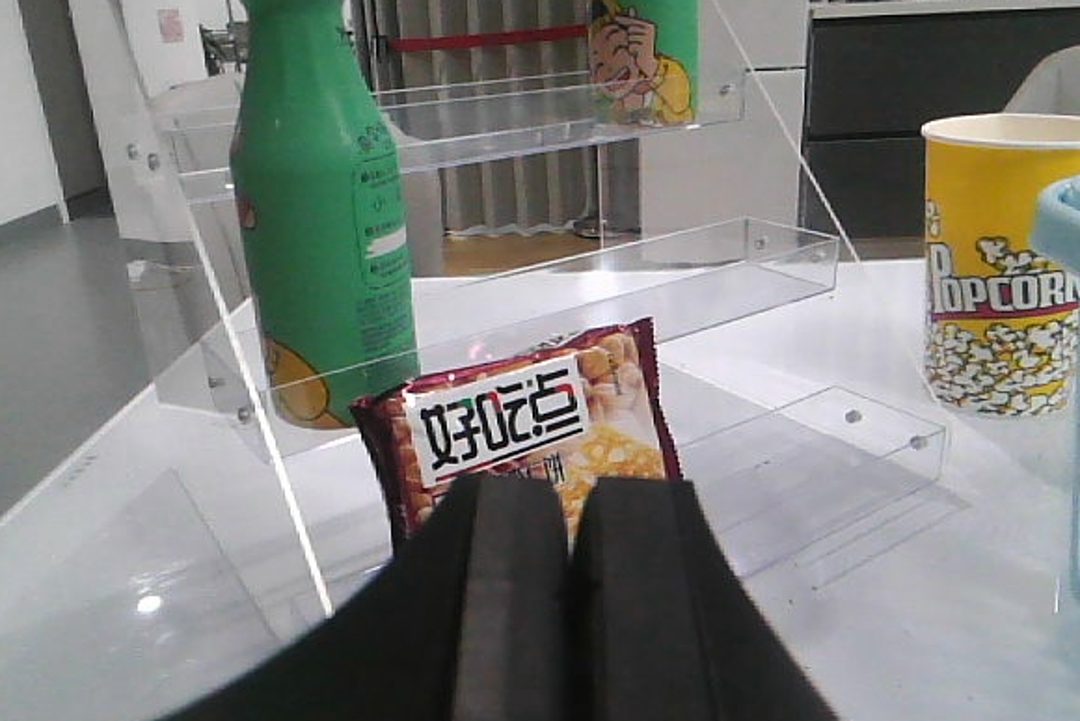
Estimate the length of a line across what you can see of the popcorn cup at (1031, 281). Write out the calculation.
Physical size ≈ 19.4 cm
Opposite edges: (1031, 114), (1031, 414)
Size in the image = 414 − 114 = 300 px
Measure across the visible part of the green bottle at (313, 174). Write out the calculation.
Physical size ≈ 6.3 cm
Opposite edges: (235, 185), (398, 164)
Size in the image = √((398 − 235)² + (185 − 164)²) = 164 px
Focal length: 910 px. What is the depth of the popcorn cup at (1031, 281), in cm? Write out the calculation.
Depth = focal length × physical size ÷ size in the image = 910 × 19.4 ÷ 300 = 58.8 cm
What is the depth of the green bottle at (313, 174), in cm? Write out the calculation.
Depth = focal length × physical size ÷ size in the image = 910 × 6.3 ÷ 164 = 35.0 cm
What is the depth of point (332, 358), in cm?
37.2
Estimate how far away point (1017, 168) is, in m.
0.521
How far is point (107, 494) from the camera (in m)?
0.549
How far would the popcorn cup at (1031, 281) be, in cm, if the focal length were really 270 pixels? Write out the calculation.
Depth = focal length × physical size ÷ size in the image = 270 × 19.4 ÷ 300 = 17.5 cm
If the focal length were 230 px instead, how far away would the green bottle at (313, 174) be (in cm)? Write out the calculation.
Depth = focal length × physical size ÷ size in the image = 230 × 6.3 ÷ 164 = 8.8 cm
